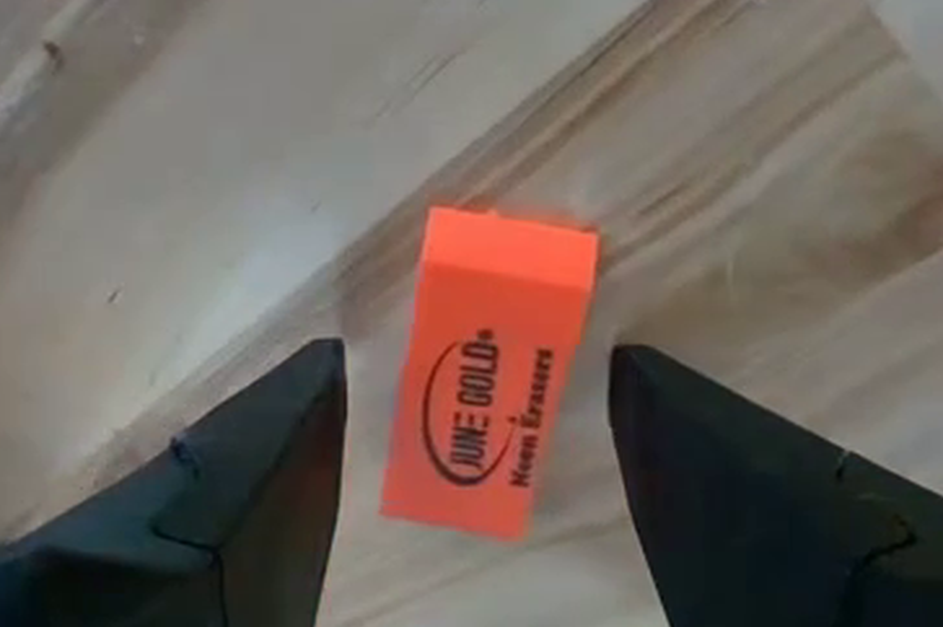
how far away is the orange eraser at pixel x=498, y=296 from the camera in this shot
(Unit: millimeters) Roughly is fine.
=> Around 102 millimeters
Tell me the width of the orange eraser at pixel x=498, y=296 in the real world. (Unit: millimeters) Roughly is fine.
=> Around 20 millimeters
